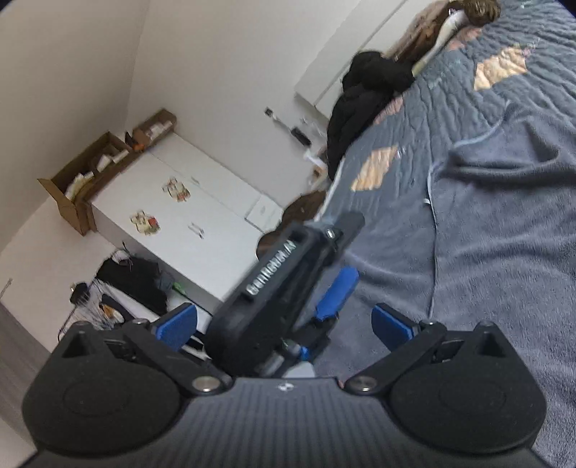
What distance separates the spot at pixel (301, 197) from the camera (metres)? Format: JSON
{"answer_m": 1.433}

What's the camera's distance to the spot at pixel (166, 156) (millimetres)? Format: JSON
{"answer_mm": 2236}

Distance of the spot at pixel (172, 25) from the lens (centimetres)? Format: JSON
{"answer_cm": 148.1}

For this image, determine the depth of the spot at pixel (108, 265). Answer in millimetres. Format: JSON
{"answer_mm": 1781}

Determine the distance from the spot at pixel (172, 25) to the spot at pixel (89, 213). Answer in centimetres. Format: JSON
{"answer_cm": 170.7}

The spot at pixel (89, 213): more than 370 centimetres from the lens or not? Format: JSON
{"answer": false}

